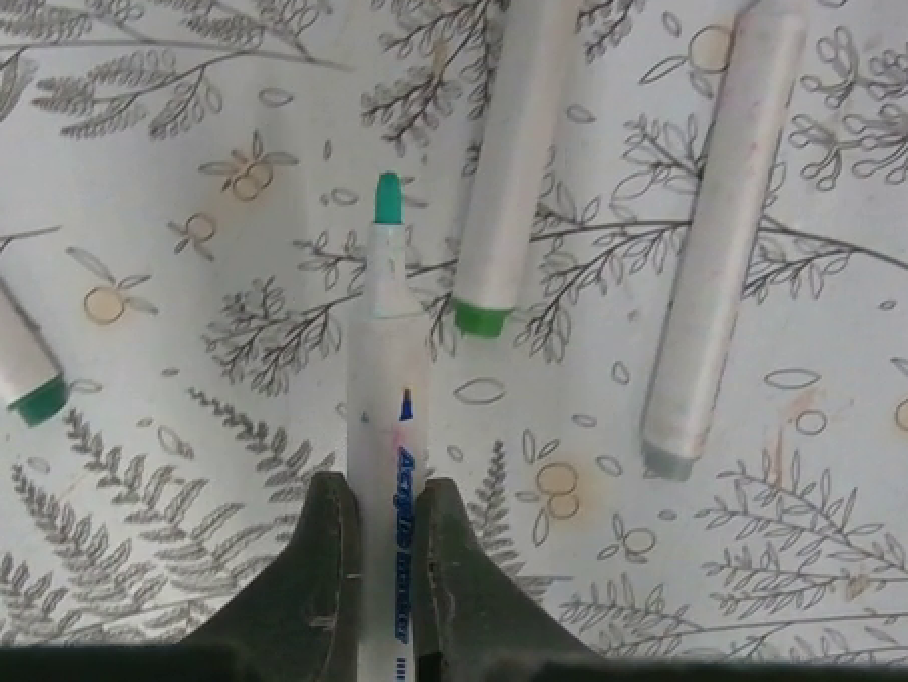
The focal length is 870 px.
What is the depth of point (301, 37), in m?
0.171
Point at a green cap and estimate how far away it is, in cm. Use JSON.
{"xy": [37, 404], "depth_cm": 18.6}
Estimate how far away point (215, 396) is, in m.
0.192
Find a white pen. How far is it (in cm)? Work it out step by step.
Pixel: (768, 41)
Opposite edges: (702, 180), (764, 195)
Apparent size = √((764 - 702)² + (195 - 180)²) = 64 px
Real size ≈ 1.2 cm
Depth = focal length × real size / apparent size = 870 × 1.2 / 64 = 16.3 cm
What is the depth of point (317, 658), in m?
0.075
